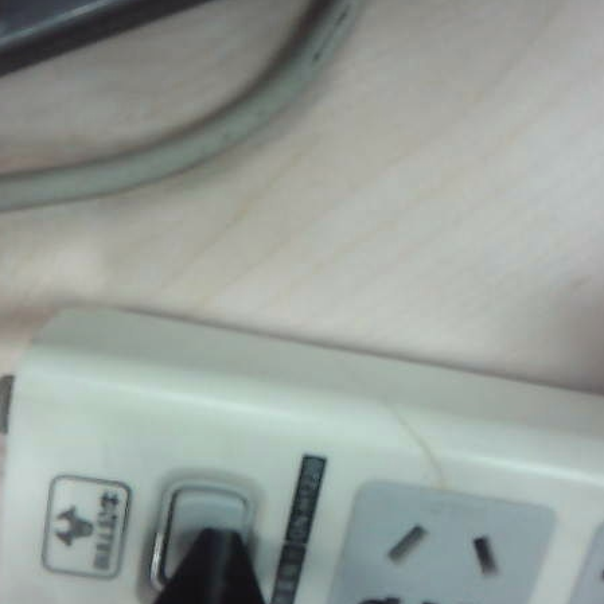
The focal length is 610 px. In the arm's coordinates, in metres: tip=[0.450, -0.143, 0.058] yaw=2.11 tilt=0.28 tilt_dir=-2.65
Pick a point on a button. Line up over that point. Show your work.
Button: at (198, 525)
Going straight down, the gripper lands at: (234, 439)
Offset right in the image ≈ -0.002 m
Offset up in the image ≈ 0.004 m
Image right, in the arm's axes = (cos(yaw), sin(yaw)) = (cos(2.11), sin(2.11)) = (-0.513, 0.858)
Image up, in the arm's axes = (-sin(yaw), cos(yaw)) = (-0.858, -0.513)
Move = offset right * image right + offset up * image up = -0.002 * (-0.513, 0.858) + 0.004 * (-0.858, -0.513) = (-0.002, -0.004) m
Goal = tip + move = (0.450, -0.143) + (-0.002, -0.004) = (0.448, -0.147) m
Length of the move = sqrt((-0.002)^2 + (-0.004)^2) = 0.004 m
Lined up already (within 0.02 m)? 0.004 < 0.02, so yes
